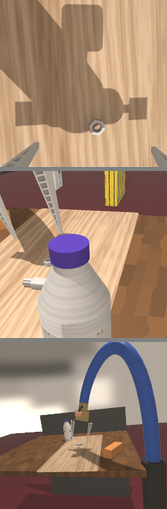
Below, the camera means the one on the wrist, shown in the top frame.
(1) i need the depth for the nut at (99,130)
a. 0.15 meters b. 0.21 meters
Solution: b.
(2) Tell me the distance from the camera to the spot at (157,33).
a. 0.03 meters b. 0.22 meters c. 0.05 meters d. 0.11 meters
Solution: b.
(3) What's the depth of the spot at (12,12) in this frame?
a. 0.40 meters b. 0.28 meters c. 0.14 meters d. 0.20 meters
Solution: d.
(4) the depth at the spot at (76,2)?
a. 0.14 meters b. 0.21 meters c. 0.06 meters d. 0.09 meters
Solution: b.
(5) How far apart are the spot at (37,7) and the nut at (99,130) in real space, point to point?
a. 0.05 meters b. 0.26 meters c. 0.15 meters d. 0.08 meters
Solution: c.
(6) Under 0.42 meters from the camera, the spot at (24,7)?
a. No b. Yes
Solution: b.
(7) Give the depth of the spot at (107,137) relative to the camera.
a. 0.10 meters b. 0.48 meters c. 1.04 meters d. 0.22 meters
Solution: d.
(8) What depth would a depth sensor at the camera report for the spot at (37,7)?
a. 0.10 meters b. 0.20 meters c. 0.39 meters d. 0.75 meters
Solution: b.
